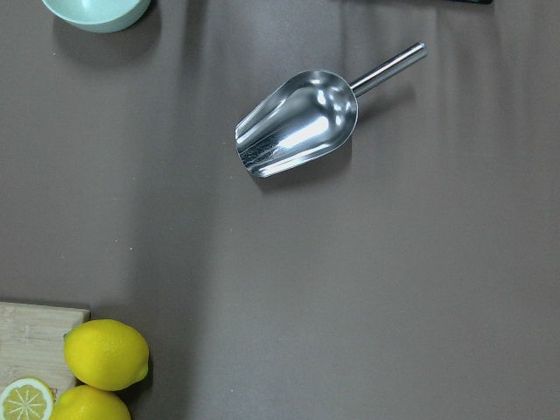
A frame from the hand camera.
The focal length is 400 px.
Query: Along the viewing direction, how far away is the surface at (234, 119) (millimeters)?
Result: 492mm
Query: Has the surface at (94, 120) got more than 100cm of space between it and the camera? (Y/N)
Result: N
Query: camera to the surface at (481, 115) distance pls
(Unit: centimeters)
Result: 49cm
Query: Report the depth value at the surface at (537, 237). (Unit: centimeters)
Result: 48cm
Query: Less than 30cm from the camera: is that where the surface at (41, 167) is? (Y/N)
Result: N
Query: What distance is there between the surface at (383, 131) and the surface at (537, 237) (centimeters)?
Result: 22cm
